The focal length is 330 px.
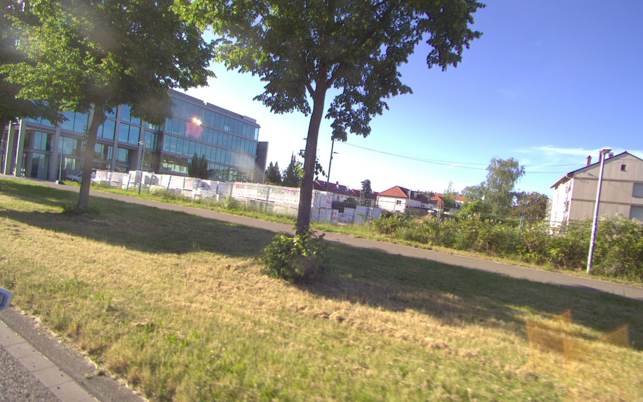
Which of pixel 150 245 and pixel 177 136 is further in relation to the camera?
pixel 177 136

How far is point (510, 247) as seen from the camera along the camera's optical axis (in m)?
14.2

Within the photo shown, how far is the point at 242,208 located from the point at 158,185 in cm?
1354

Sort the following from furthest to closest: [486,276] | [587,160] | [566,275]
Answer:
[587,160] > [566,275] > [486,276]

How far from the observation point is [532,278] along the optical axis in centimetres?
1052

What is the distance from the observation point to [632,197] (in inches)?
1638

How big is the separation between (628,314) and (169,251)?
33.7ft

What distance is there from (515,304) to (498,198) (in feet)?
154

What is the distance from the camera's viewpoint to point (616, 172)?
4241 cm

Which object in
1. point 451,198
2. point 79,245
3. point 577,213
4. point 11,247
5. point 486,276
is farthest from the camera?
point 577,213

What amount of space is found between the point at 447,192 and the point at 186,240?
28238 millimetres

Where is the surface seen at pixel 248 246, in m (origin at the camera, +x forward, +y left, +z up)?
(10.17, 2.28, -1.09)

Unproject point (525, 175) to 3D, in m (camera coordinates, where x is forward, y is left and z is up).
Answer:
(49.71, -30.49, 4.95)

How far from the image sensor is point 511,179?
4967 cm

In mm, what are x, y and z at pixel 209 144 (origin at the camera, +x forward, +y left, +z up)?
(69370, 23720, 13164)

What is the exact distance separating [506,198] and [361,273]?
1923 inches

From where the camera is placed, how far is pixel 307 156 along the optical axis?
6.92 metres

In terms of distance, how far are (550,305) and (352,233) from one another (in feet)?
34.6

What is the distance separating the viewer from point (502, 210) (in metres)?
47.5

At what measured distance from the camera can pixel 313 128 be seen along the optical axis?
22.8 ft

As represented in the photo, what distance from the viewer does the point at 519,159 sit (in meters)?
48.6

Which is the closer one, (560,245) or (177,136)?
(560,245)

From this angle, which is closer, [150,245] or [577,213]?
[150,245]
